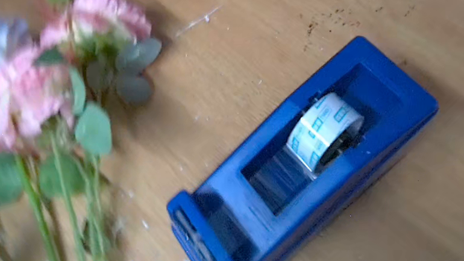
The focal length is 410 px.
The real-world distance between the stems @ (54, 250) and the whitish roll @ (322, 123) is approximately 18.8 cm.
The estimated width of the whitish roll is 3.7 cm.
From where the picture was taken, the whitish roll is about 20.2 cm away.
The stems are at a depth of 26.8 cm.
